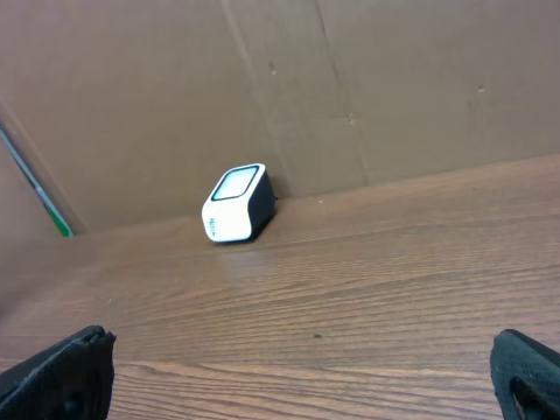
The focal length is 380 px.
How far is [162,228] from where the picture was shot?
815mm

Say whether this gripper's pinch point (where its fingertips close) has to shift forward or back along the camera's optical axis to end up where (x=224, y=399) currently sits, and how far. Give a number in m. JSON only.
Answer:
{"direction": "forward", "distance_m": 0.243}

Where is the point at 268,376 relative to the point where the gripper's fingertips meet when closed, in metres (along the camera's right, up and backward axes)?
(-0.017, -0.115, -0.247)

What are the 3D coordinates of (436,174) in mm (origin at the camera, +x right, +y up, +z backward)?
(250, 56, -580)

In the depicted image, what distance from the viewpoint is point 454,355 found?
0.286m

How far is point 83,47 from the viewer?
74.8 cm

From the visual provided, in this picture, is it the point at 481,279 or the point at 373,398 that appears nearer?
the point at 373,398

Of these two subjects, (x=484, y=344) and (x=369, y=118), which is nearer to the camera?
(x=484, y=344)

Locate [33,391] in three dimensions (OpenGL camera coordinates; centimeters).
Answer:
(-4.2, -3.1, -6.9)

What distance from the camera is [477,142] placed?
0.538 meters

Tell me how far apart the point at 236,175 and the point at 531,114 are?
18.04 inches

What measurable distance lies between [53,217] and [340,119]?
0.867 meters

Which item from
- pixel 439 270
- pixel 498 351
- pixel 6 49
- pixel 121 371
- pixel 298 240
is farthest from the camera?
pixel 6 49

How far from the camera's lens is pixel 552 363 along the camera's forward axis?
6.9 centimetres

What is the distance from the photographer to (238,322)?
428mm

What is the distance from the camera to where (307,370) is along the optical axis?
0.331 m

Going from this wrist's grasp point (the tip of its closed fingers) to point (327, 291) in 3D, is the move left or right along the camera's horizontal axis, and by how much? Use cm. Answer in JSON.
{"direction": "right", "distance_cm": 4.6}

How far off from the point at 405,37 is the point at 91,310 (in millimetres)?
603

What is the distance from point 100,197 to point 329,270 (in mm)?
707

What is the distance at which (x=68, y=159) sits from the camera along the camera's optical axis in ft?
3.060

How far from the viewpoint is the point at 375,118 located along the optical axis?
582 mm

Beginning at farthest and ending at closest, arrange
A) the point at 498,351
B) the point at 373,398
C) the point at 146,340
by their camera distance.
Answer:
1. the point at 146,340
2. the point at 373,398
3. the point at 498,351

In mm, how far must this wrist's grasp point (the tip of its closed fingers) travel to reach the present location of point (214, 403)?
287

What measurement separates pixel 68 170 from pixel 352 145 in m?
0.714

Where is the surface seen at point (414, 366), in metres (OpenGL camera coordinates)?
(0.107, -0.124, -0.291)

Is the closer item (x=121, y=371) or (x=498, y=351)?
(x=498, y=351)

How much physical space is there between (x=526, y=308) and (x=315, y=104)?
0.429 meters
